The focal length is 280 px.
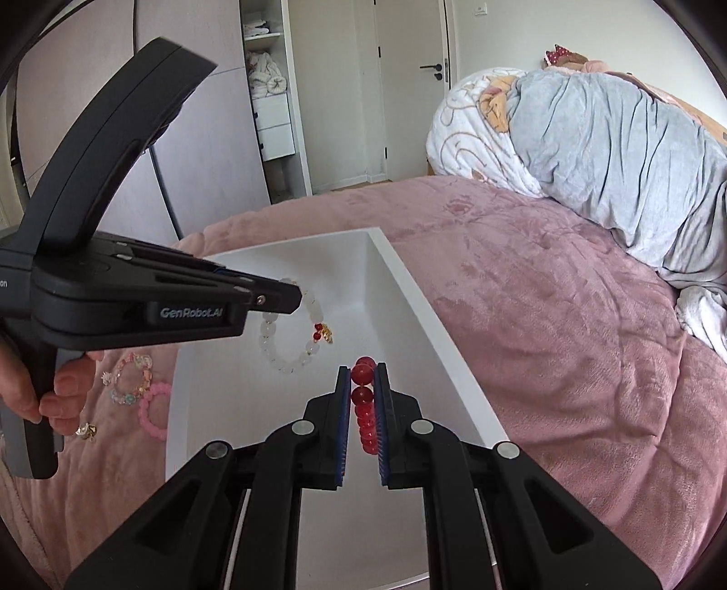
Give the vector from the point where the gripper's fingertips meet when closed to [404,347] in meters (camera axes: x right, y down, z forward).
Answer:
(0.033, 0.001, 0.094)

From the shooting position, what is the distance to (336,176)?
2248 mm

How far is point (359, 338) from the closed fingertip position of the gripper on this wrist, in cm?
17.2

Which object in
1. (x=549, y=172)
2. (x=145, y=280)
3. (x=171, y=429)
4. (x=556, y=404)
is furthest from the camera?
(x=549, y=172)

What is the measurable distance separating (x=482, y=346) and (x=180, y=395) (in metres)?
0.289

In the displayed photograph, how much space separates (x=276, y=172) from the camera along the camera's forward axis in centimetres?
185.2

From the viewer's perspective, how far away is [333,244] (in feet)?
0.912

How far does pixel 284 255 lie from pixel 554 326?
33.3 cm

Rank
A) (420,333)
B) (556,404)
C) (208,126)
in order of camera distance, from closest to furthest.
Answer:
1. (420,333)
2. (556,404)
3. (208,126)

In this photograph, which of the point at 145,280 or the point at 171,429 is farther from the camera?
the point at 171,429

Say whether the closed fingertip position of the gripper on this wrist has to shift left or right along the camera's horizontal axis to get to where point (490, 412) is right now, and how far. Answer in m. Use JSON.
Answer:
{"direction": "right", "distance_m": 0.069}

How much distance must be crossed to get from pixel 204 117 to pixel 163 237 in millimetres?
721

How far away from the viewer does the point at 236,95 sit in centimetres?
107.9

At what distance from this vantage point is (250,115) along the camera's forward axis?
3.922 ft

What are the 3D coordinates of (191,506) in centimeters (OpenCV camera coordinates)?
(-4.2, 5.0, 4.4)

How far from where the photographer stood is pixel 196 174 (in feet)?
4.029

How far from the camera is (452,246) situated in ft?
1.358

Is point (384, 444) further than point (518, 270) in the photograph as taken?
No

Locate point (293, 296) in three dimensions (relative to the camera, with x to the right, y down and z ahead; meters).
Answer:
(-0.043, -0.003, 0.169)

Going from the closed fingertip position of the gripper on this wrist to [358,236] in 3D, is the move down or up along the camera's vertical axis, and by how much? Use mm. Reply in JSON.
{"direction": "up", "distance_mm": 102}

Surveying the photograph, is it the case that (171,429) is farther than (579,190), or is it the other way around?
(579,190)

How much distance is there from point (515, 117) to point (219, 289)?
0.695 metres

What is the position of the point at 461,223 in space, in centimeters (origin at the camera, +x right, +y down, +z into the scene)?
(17.8, -14.1, 46.9)

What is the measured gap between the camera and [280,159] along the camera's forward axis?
1.735m

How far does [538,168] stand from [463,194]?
8.19 inches

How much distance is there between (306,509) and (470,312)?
27.8 cm

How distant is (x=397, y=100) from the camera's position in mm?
1742
